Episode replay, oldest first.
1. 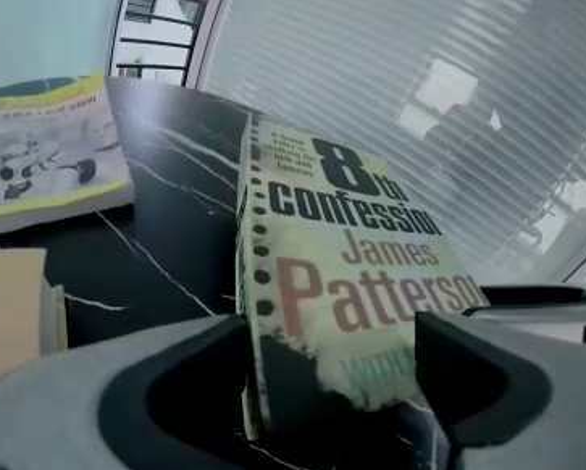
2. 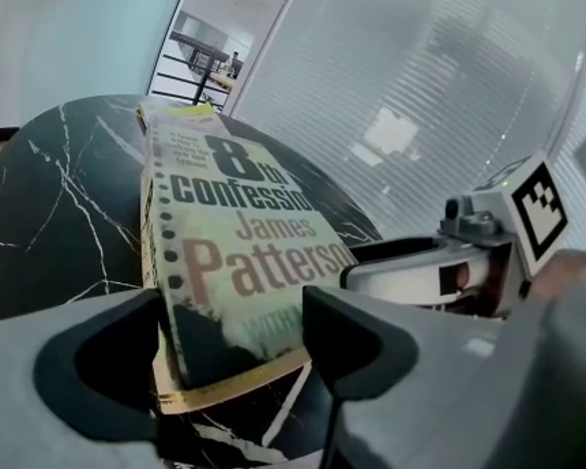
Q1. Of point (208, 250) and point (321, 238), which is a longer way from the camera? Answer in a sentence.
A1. Of point (208, 250) and point (321, 238), the one sitting further away is point (321, 238).

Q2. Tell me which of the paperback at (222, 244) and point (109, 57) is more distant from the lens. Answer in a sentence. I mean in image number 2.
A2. Depth comparison of the paperback at (222, 244) and point (109, 57): the farther is point (109, 57).

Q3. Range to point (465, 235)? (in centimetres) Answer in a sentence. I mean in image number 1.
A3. Point (465, 235) is at a depth of 43.2 centimetres.

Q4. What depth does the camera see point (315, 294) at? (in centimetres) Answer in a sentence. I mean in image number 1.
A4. Seen from the camera, point (315, 294) lies at a depth of 11.6 centimetres.

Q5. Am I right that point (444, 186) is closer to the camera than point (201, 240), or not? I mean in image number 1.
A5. no

